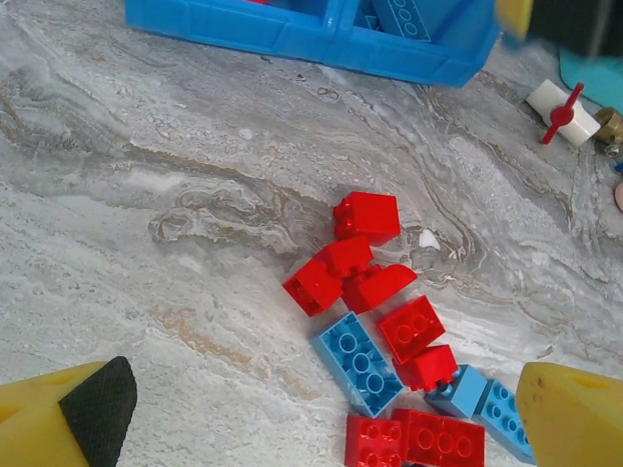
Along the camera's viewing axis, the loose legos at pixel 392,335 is 28.0 cm out.
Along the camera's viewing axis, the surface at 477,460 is 26.7 cm out.
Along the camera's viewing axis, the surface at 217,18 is 28.5 cm out.
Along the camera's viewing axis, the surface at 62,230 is 24.7 cm out.
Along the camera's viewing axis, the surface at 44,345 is 22.3 cm out.
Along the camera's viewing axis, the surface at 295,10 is 36.0 cm out.
